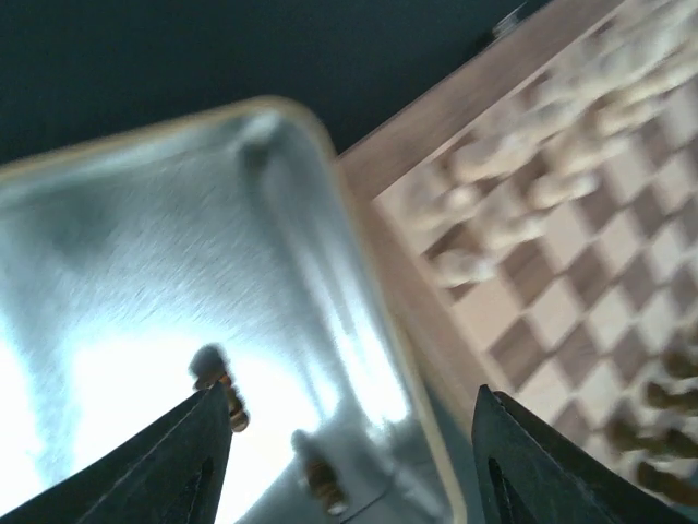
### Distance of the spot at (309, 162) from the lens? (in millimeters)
155mm

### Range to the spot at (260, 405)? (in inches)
7.4in

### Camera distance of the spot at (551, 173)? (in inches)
8.7in

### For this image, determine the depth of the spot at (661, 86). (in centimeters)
22.9cm

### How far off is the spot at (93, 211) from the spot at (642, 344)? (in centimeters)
29.3cm

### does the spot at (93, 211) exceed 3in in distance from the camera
yes

